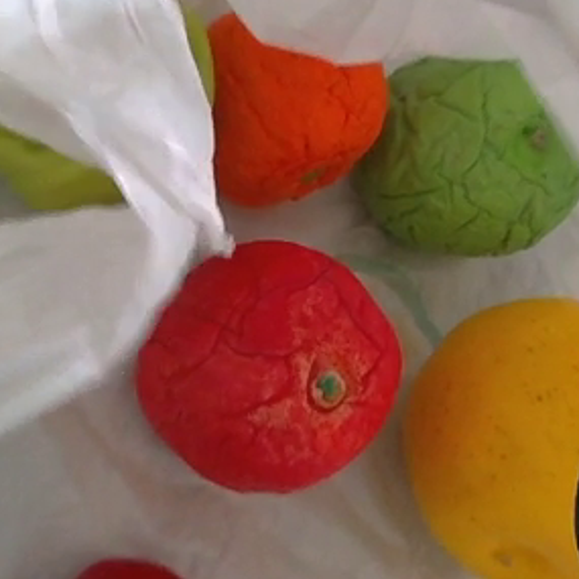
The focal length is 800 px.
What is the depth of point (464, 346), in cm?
20.1
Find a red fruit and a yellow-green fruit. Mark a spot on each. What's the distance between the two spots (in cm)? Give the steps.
Red fruit: at (271, 364), depth: about 17.3 cm
Yellow-green fruit: at (29, 161), depth: about 18.4 cm
Offset in the image plane: about 7.1 cm
Depth offset = 18.4 - 17.3 = 1.1 cm
Distance = sqrt(offset in the image plane^2 + depth offset^2) = sqrt(7.1^2 + 1.1^2) = 7.2 cm
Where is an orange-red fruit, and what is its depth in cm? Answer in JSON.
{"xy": [293, 124], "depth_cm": 21.2}
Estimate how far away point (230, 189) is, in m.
0.232
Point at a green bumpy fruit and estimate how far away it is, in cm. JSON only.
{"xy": [474, 159], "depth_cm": 23.0}
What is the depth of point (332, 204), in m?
0.268
